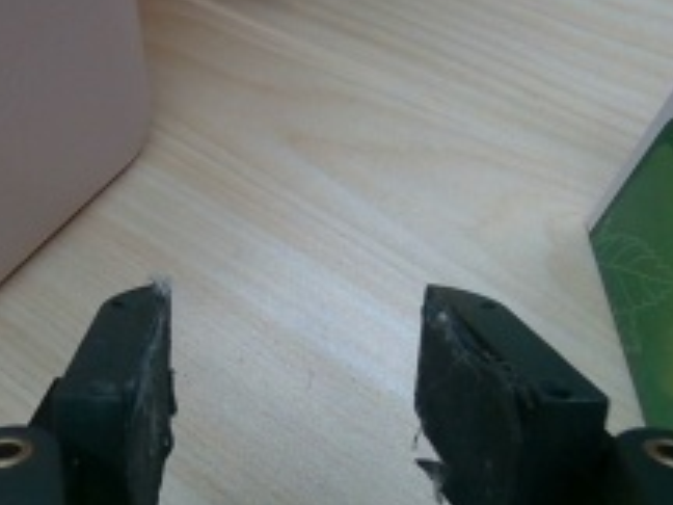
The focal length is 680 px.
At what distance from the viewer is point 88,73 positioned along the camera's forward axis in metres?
0.157

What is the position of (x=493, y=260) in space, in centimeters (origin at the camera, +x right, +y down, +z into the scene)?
(4.0, 0.2, 18.5)

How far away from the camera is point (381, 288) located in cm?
17.6

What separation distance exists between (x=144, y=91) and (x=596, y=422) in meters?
0.149

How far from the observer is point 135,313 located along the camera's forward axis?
8.8cm

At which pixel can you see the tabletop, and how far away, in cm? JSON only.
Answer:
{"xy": [325, 120], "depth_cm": 20.8}

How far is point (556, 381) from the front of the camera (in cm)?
7.7

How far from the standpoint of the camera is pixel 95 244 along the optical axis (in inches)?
6.91

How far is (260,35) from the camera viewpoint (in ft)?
0.745

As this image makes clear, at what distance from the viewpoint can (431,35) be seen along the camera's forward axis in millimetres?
233

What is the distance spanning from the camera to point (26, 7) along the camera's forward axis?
0.432 feet

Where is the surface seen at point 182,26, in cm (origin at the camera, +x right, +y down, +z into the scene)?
(-5.2, -7.6, 22.7)

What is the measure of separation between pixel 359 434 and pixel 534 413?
0.085 meters

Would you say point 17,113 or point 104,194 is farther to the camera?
point 104,194

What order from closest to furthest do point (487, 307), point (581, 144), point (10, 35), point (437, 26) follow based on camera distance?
point (487, 307) → point (10, 35) → point (581, 144) → point (437, 26)

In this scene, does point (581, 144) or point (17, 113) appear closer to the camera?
point (17, 113)

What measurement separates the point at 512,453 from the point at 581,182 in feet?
0.462
